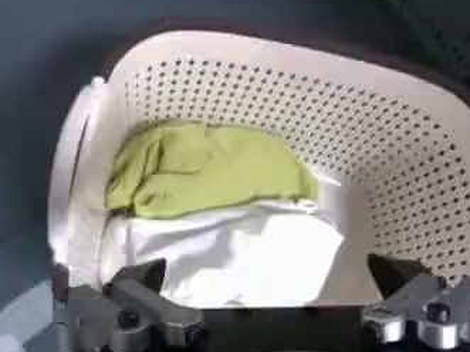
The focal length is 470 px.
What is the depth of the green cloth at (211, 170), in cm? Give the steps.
Real size: about 9.1 cm
Edges: (211, 124), (211, 209)
Apparent size = 209 - 124 = 85 px
Distance from the camera = focal length * real size / apparent size = 470 * 9.1 / 85 = 50.3 cm
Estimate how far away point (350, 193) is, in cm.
58.5
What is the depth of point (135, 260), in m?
0.406
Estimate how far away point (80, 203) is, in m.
0.339
